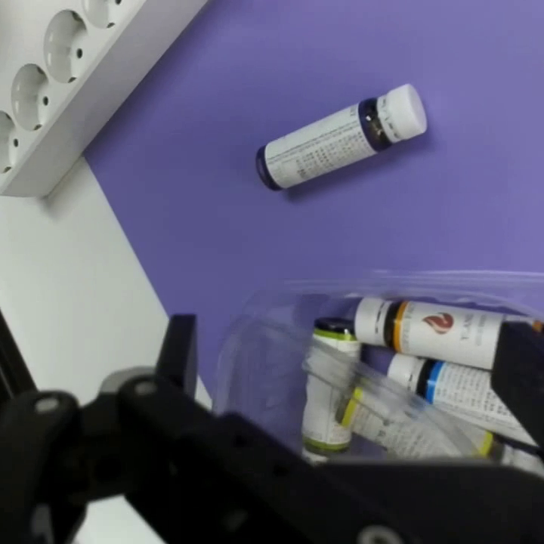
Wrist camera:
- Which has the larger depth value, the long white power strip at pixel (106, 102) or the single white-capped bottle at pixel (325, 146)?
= long white power strip
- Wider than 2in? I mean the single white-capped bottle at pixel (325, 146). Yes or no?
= no
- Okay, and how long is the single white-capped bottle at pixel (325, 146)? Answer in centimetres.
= 8.0
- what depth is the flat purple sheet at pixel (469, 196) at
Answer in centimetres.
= 24.3
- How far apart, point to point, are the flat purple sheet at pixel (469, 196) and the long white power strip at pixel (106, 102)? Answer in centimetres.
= 21.9
